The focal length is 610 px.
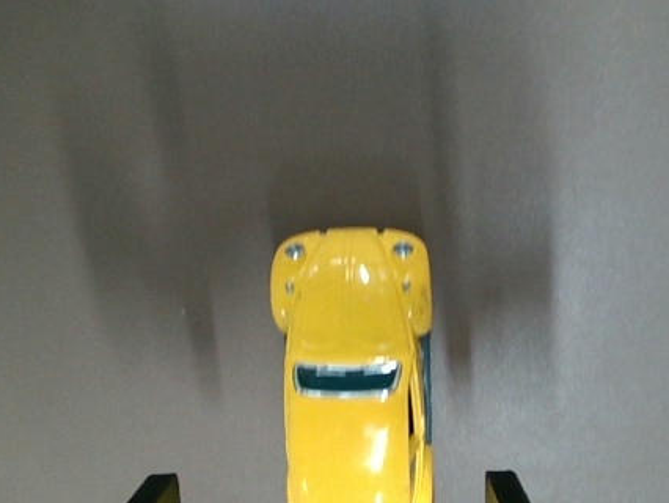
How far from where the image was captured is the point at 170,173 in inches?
7.49

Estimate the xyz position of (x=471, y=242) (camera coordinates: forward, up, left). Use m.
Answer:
(0.181, 0.003, -0.041)

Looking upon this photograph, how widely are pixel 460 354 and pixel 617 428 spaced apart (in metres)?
0.055

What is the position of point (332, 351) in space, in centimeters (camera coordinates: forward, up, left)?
(15.8, -2.6, 0.0)

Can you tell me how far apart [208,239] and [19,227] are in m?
0.062

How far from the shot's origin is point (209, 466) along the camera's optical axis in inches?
8.14

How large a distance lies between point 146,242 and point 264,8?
8.0 cm

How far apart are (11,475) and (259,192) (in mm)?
136

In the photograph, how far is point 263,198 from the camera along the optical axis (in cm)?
18.7

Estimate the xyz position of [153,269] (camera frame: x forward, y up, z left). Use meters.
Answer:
(0.197, -0.006, 0.057)

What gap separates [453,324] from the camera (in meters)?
0.186

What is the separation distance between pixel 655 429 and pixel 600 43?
119 mm

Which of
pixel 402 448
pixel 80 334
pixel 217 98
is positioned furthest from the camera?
pixel 80 334

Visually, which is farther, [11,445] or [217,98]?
[11,445]

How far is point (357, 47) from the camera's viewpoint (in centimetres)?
17.6

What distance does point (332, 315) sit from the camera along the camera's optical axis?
0.160 meters

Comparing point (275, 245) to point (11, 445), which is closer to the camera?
point (275, 245)

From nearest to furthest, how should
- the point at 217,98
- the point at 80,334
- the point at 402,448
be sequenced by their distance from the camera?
1. the point at 402,448
2. the point at 217,98
3. the point at 80,334

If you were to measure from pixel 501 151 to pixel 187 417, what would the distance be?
13.2cm

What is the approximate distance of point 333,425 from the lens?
6.28 inches

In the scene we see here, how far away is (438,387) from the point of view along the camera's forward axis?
0.625 feet

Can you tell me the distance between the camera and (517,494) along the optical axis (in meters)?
0.134

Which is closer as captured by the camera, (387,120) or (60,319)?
(387,120)
